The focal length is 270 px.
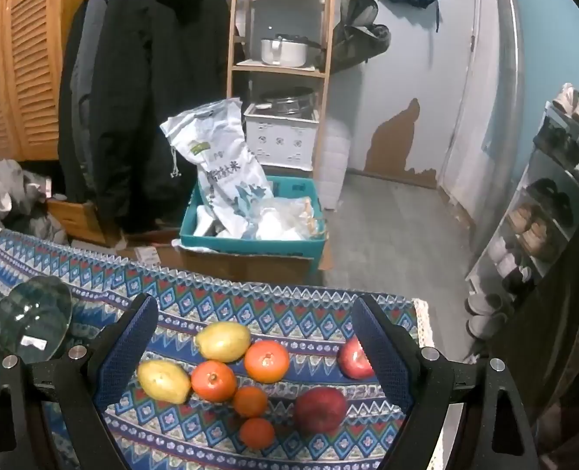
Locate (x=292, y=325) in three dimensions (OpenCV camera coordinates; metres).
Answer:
(0.008, 0.155, 0.442)

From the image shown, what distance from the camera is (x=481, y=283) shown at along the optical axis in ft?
3.347

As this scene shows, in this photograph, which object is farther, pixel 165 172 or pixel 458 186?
pixel 458 186

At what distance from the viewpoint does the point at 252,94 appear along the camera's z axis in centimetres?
94.9

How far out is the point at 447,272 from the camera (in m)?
1.108

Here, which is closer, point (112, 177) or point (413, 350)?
point (413, 350)

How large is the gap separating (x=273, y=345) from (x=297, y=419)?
11.7 centimetres

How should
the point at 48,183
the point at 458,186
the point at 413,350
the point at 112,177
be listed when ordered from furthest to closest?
the point at 458,186 → the point at 48,183 → the point at 112,177 → the point at 413,350

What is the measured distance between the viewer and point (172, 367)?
30.9 cm

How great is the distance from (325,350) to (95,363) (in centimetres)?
40.7

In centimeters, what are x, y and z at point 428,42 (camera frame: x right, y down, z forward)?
(86.1, -109.3, 110.1)

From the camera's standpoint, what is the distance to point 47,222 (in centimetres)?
79.8

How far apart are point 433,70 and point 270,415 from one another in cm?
176.8

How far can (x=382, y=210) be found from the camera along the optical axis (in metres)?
1.430

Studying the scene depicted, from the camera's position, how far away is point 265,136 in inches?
30.15

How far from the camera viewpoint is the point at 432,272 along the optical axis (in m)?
1.096

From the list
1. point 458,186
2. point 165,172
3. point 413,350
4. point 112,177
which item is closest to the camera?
point 413,350

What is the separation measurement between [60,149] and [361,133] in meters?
1.566

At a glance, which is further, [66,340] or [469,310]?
[469,310]

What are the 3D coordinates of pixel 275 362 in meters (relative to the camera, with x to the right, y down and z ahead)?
(-0.015, 0.179, 0.346)

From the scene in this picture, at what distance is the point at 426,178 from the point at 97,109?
6.170ft

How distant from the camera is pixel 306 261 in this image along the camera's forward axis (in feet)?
2.183

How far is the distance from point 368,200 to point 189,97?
113.7 cm
